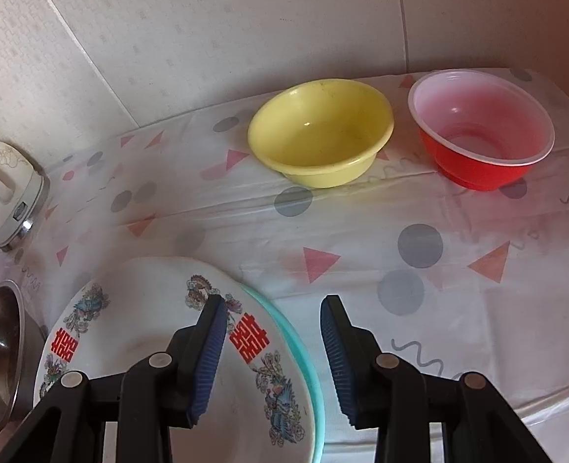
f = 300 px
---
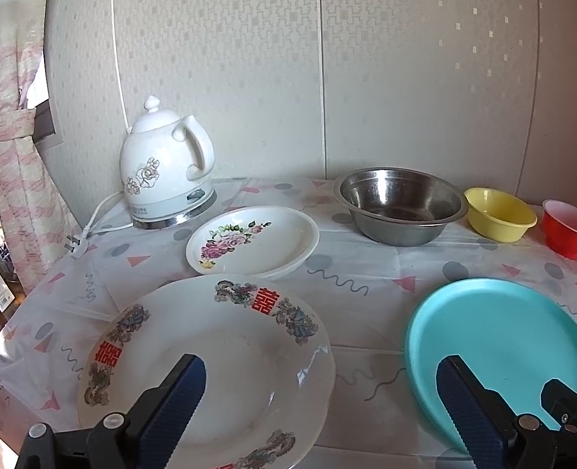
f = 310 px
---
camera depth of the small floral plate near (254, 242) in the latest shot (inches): 15.0
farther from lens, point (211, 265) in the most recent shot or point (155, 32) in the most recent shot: point (155, 32) in the most recent shot
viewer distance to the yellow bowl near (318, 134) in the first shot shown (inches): 10.6
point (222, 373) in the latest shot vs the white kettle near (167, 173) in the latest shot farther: white kettle near (167, 173) in the latest shot
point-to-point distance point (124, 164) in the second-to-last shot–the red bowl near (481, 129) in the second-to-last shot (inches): 16.0
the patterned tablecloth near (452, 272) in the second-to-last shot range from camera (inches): 6.8
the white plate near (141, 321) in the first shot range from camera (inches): 7.1
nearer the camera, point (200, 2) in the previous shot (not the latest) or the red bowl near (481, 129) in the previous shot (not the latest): red bowl near (481, 129) in the previous shot (not the latest)
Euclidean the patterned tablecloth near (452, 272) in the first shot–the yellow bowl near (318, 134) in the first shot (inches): 6.6
